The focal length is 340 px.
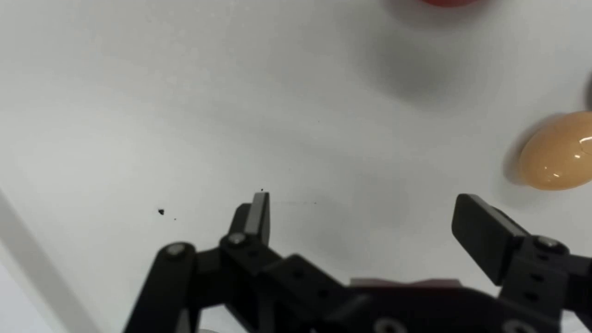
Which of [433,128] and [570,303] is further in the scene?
[433,128]

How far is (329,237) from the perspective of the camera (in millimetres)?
290

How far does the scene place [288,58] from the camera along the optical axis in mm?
253

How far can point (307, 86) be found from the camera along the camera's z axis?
0.257 m

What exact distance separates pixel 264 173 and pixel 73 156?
165mm

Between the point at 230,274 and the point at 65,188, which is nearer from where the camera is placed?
the point at 230,274

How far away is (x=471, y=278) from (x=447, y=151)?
11.6 cm

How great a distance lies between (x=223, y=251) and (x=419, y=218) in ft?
0.688

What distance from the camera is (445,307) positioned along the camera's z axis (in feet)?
0.293

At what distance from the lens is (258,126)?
26.8cm

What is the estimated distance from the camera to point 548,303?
0.272 feet

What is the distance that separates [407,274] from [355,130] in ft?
0.447

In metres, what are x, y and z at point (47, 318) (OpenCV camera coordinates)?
(-0.229, 0.140, 0.314)

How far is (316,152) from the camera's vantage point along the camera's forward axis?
270mm

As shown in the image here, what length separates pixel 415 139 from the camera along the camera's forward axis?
262 mm

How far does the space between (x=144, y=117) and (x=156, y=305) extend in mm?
220

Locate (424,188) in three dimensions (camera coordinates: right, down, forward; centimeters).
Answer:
(10.3, 1.7, 27.2)

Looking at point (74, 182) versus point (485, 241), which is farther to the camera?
point (74, 182)

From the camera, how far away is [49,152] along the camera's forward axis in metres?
0.291

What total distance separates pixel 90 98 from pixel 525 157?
33.2 centimetres

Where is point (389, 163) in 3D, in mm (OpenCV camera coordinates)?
(74, -3, 268)

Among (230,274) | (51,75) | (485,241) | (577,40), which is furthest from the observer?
(51,75)

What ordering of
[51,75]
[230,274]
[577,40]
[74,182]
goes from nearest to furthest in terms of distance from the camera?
[230,274] → [577,40] → [51,75] → [74,182]
